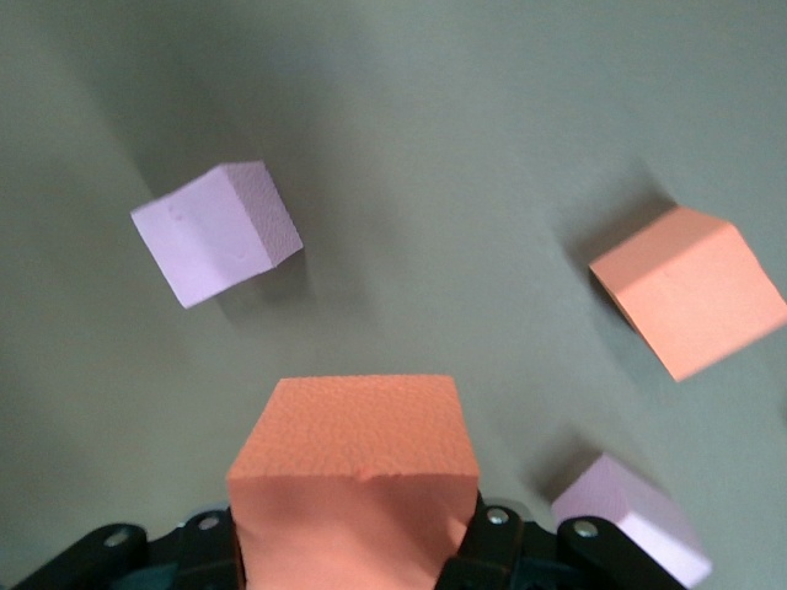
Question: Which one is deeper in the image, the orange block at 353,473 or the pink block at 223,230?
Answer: The farther one is the pink block.

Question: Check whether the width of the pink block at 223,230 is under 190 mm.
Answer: yep

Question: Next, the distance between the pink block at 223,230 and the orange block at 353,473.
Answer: About 0.188 m apart.

